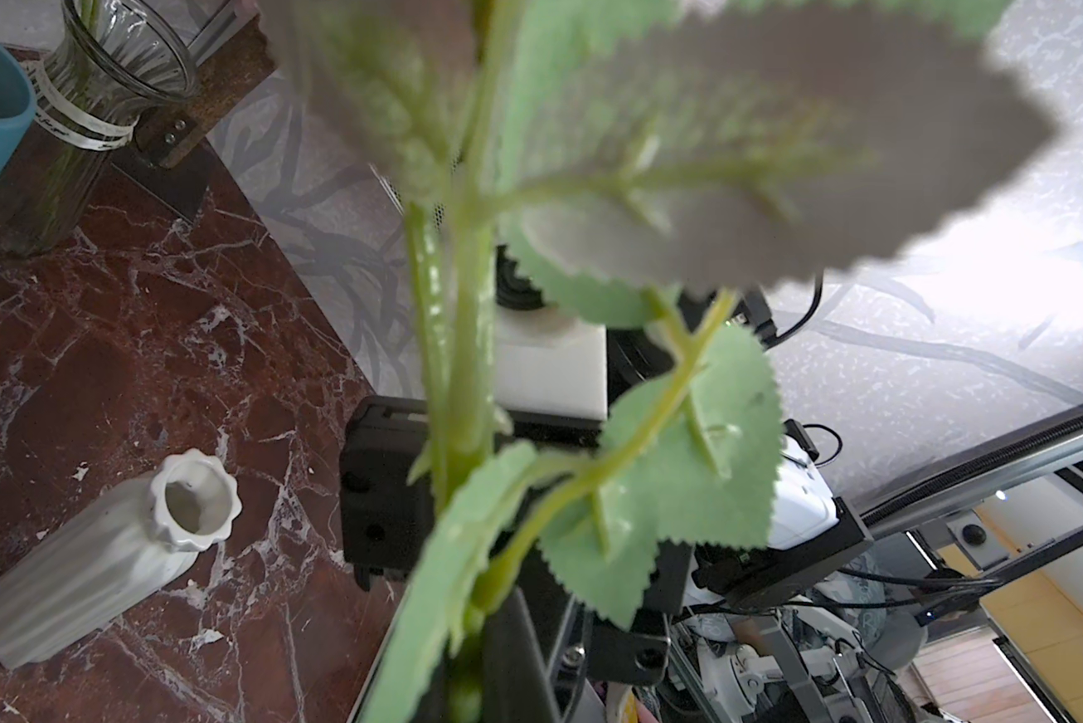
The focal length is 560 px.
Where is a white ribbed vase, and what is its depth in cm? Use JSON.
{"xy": [137, 538], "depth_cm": 28.9}
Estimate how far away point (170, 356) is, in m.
0.56
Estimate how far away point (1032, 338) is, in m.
0.67
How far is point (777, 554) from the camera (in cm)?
40.6
